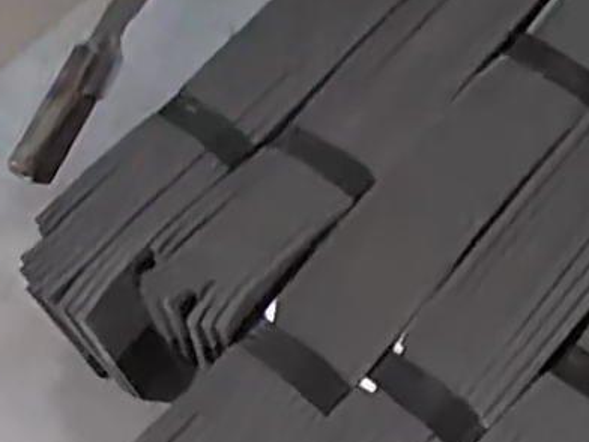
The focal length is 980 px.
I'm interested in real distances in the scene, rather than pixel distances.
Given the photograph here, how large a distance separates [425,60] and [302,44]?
6.7 centimetres

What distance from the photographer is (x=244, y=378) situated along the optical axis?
440mm

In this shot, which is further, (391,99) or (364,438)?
(391,99)

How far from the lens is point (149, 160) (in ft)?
1.63

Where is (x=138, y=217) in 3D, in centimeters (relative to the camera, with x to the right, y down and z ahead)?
(-7.8, -0.2, 48.3)

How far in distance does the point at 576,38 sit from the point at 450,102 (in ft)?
0.26

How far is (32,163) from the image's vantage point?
0.63 m

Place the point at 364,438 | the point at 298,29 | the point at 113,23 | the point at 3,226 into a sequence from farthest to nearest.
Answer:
the point at 113,23 → the point at 3,226 → the point at 298,29 → the point at 364,438

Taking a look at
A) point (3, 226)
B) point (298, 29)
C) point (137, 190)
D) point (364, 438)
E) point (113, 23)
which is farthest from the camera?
point (113, 23)

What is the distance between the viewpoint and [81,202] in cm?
48.6

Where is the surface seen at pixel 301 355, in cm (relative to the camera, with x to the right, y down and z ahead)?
(0.2, 6.1, 44.7)

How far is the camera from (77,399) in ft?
1.87

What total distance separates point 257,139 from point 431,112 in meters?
0.09

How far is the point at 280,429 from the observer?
1.405ft

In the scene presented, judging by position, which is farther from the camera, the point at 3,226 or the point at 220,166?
the point at 3,226

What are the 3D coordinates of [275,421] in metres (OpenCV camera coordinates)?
(-0.009, 0.088, 0.430)

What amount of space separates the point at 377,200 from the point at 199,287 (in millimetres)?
98

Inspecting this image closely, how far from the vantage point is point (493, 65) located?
52.1cm

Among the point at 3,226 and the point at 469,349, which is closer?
the point at 469,349

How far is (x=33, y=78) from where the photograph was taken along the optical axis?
661 mm

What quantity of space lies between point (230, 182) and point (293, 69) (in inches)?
3.05

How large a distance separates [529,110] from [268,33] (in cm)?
14.7

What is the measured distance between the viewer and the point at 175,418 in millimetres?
434
